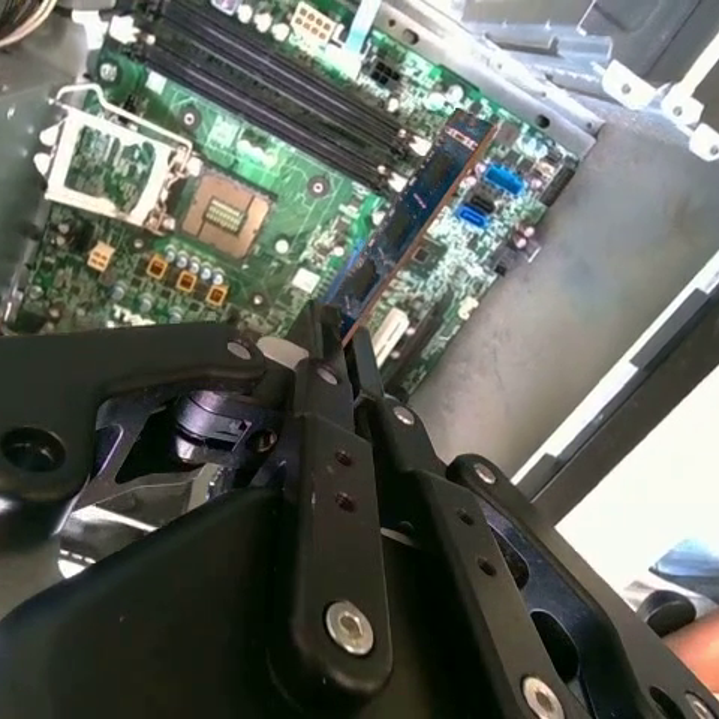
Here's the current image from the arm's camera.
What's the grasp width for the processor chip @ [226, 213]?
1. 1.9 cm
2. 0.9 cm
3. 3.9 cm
3.
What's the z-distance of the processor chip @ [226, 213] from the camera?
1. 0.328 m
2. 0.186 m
1.
